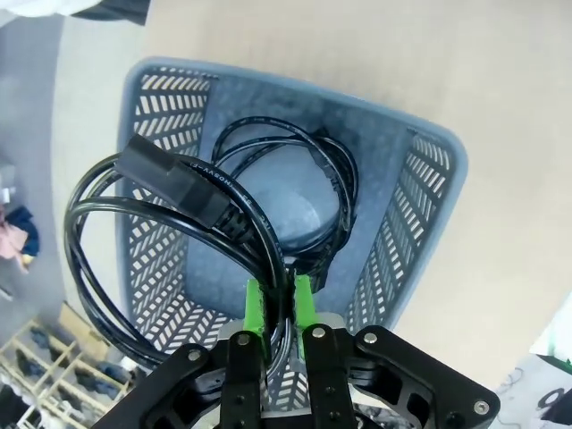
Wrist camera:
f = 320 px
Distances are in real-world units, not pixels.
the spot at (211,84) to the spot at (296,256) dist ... 19 centimeters
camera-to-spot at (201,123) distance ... 31 centimeters
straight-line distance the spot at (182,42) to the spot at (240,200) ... 25 centimeters
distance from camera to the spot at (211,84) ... 29 centimeters
